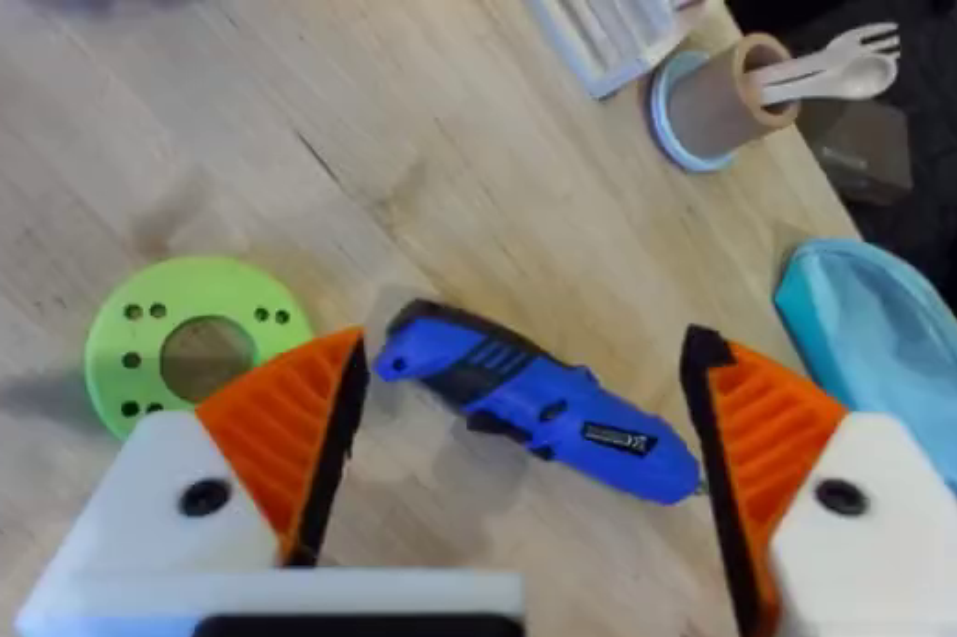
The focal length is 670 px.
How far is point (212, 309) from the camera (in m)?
0.28
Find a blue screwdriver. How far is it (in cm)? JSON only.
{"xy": [531, 408], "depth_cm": 33.6}
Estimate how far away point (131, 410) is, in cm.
27.1
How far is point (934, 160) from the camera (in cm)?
225.6
